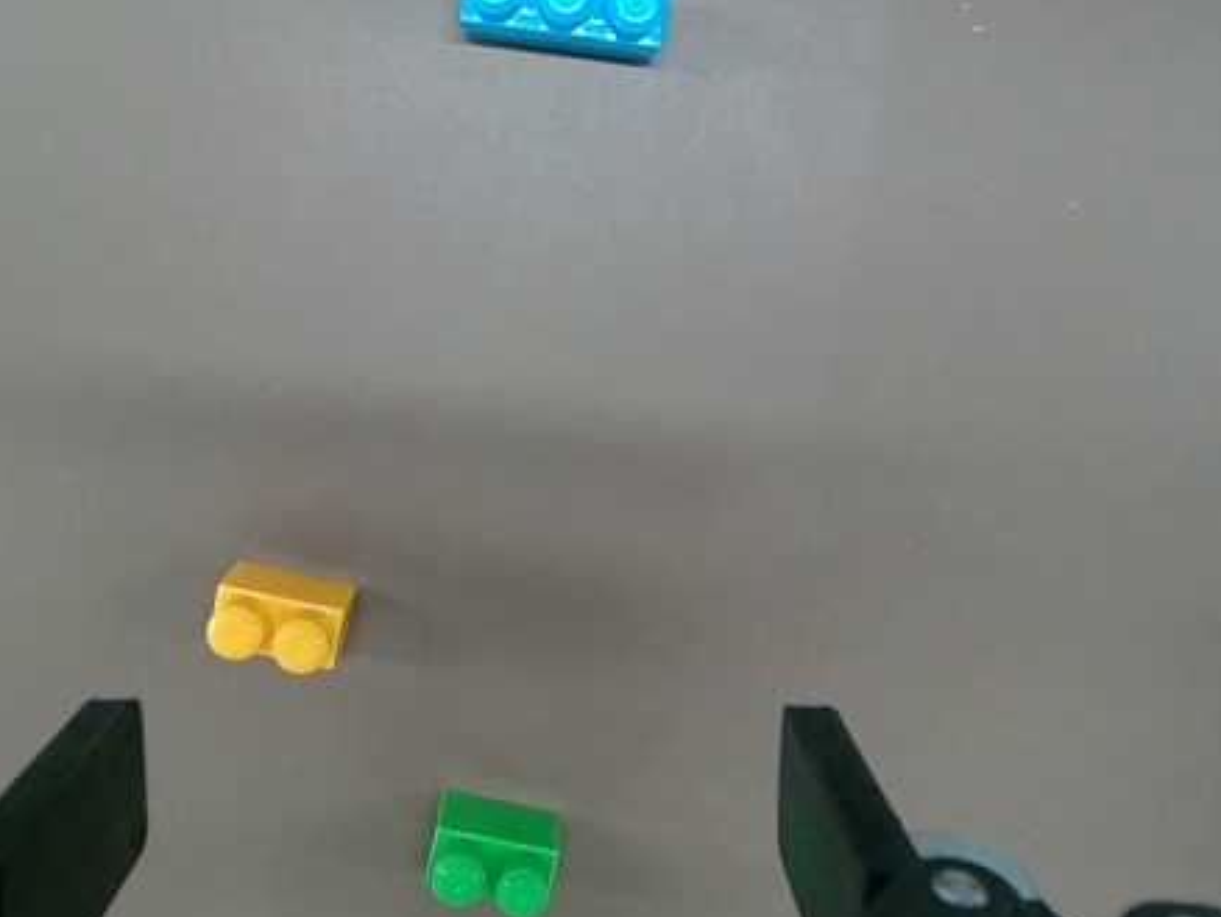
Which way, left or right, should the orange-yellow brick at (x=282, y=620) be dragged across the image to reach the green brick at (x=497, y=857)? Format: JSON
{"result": "right"}
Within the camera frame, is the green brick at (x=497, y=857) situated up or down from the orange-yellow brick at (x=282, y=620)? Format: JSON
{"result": "down"}
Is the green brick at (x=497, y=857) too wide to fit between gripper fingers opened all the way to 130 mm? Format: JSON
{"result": false}
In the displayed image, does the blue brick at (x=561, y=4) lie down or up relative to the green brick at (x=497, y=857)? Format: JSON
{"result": "up"}
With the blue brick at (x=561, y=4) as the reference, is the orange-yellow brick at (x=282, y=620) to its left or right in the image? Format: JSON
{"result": "left"}
